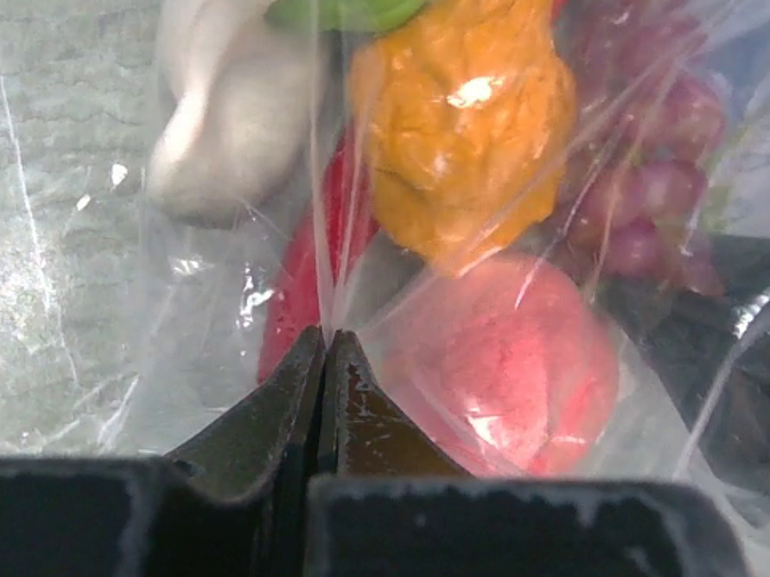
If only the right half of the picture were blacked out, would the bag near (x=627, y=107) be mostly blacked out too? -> yes
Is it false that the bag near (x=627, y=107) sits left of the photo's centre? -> yes
